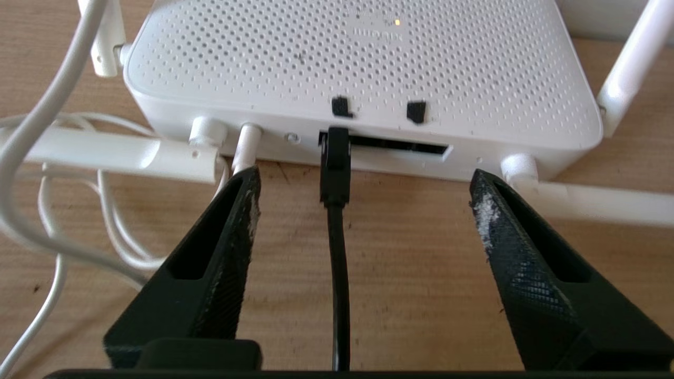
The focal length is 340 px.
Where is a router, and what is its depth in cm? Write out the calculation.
Pixel: (448, 77)
Edge pixels: (129, 90), (590, 90)
Size in pixels = 590 − 129 = 461 px
Actual size ≈ 19.8 cm
Depth = focal length × actual size ÷ size in pixels = 340 × 19.8 ÷ 461 = 14.6 cm
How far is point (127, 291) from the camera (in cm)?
13.2
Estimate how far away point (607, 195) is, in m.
0.143
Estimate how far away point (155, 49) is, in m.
0.140
